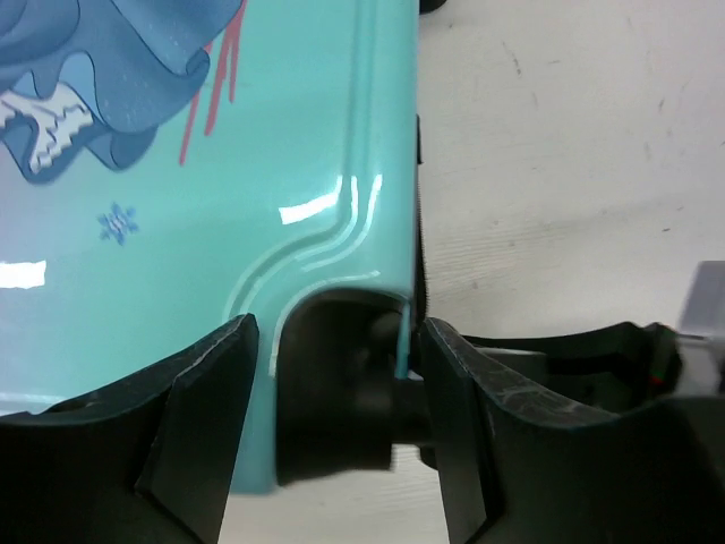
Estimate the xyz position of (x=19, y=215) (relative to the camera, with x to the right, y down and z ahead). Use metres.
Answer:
(-0.137, -0.025, 0.181)

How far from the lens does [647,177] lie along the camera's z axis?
1.225 feet

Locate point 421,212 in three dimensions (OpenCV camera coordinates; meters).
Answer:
(0.058, -0.054, 0.380)

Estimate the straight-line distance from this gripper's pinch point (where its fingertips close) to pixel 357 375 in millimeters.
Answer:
21

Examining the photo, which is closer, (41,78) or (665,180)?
(41,78)

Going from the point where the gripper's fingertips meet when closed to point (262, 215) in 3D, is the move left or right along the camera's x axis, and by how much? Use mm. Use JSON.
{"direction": "left", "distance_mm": 29}

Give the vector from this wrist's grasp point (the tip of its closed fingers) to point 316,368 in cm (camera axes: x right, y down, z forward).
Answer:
(-0.7, 1.5, 0.2)

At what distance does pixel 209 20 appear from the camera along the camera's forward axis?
0.180 m

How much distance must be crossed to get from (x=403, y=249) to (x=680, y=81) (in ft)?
1.248

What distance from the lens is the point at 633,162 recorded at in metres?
0.375

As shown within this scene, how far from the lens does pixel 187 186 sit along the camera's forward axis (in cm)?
17.4

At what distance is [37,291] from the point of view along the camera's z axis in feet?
0.581

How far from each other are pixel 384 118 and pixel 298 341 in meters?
0.086

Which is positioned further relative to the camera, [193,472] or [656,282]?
[656,282]

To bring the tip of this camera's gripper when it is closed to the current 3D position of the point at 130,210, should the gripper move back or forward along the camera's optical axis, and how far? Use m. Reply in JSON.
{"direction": "forward", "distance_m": 0.027}

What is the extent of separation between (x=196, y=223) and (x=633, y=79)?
1.309 ft

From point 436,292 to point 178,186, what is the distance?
0.247 metres

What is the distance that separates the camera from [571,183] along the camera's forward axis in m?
0.376

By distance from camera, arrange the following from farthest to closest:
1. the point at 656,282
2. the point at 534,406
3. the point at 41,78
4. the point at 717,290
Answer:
the point at 656,282 > the point at 41,78 > the point at 717,290 > the point at 534,406

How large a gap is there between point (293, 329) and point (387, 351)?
3.5 centimetres

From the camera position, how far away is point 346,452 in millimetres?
155

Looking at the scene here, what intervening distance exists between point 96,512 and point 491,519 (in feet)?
0.199

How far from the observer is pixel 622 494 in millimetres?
41

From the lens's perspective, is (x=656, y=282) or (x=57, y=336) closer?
(x=57, y=336)

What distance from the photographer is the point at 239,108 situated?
0.574 ft

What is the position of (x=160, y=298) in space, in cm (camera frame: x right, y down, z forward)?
(-7.4, 0.9, 17.0)

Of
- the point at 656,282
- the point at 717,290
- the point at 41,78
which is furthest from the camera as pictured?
the point at 656,282
